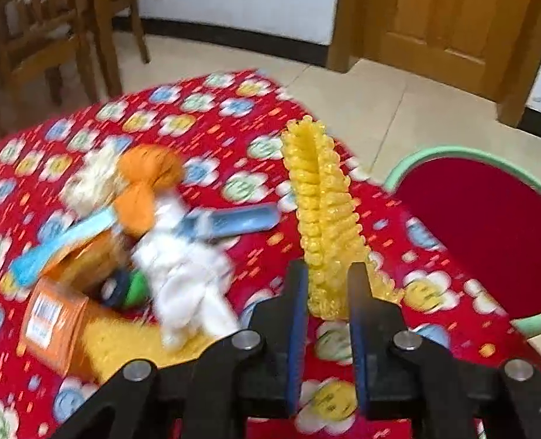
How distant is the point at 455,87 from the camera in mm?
1586

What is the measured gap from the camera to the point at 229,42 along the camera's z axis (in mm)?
1806

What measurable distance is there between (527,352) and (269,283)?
0.191m

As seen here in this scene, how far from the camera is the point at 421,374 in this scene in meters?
0.063

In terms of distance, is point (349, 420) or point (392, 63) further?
point (392, 63)

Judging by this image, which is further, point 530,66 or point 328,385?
point 530,66

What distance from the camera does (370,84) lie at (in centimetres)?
157.0

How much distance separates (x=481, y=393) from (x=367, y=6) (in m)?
1.885

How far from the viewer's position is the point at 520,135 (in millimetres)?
1323

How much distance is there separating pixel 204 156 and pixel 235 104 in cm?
10.0

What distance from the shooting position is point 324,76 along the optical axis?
1.619 m

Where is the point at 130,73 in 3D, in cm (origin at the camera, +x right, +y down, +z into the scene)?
(-75.9, -72.6, 166.6)

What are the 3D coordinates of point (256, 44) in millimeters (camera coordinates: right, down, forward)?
(-99, -914, 1739)

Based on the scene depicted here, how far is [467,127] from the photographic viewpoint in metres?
1.351

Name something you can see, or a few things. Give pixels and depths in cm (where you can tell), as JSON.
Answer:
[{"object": "bin", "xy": [489, 225], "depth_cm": 42.7}, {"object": "yellow foam net", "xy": [322, 216]}]

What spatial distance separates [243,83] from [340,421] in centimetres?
39.6

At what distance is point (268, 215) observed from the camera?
274 millimetres

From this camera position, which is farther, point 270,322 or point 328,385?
point 328,385
